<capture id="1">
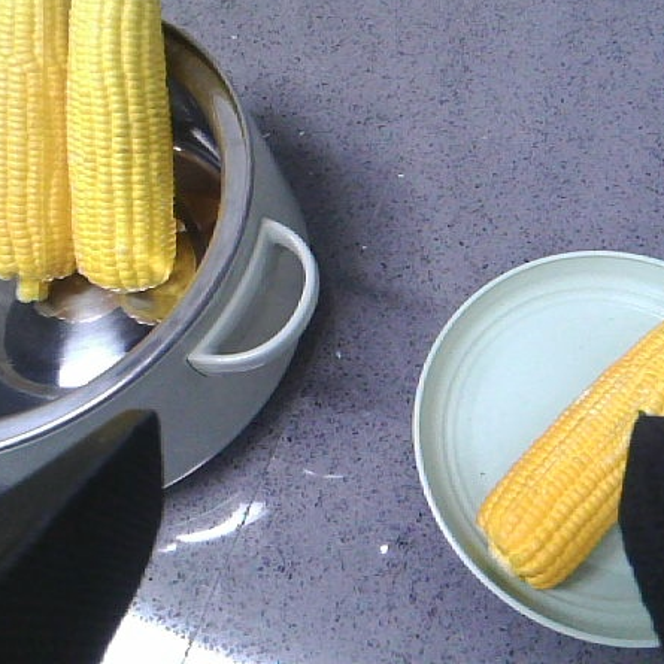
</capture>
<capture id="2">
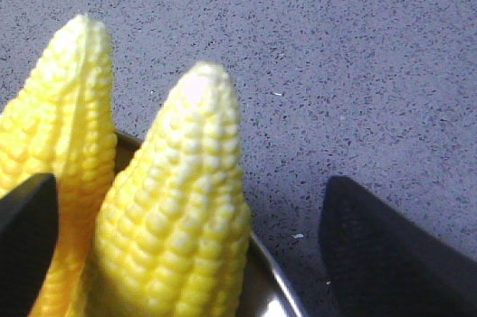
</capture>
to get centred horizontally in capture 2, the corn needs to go right.
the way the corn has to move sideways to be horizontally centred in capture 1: left.
